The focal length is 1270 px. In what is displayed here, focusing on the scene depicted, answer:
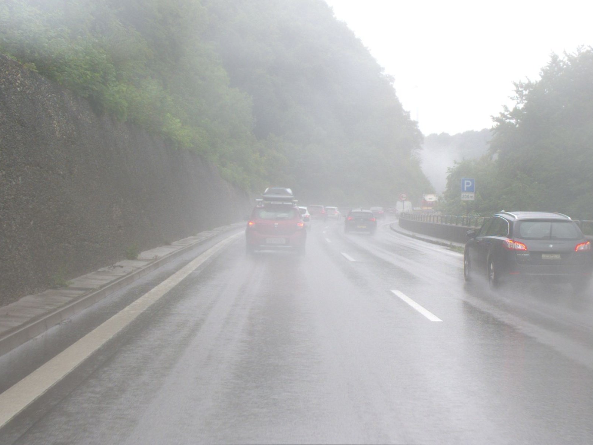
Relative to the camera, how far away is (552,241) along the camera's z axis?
21.3 m

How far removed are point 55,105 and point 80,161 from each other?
1.47 meters

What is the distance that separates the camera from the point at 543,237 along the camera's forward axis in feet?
69.9

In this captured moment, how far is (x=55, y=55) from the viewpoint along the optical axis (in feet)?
84.4

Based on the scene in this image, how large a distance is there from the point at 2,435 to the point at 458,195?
4708cm

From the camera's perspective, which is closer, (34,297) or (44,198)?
(34,297)

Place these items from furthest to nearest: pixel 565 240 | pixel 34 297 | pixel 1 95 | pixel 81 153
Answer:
pixel 81 153, pixel 565 240, pixel 1 95, pixel 34 297

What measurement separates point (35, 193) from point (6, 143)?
4.20ft

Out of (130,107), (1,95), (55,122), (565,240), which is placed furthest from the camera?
(130,107)

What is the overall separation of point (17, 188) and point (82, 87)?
11167mm

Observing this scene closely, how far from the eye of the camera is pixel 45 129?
21.8m

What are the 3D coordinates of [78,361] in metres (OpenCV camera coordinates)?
(-2.09, 1.32, 12.18)

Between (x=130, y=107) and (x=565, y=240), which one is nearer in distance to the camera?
(x=565, y=240)

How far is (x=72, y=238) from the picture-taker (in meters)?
21.2

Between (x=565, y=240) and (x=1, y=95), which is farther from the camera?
(x=565, y=240)

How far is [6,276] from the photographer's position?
51.8 feet

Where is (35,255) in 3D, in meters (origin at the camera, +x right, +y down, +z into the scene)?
(-3.69, 0.46, 18.02)

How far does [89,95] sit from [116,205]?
2.85 m

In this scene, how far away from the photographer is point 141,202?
32.6 m

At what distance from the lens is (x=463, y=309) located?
5410cm

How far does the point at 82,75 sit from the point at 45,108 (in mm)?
7598

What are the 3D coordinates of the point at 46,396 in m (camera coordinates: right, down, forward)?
(-1.97, 1.36, 10.04)

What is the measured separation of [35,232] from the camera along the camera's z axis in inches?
724
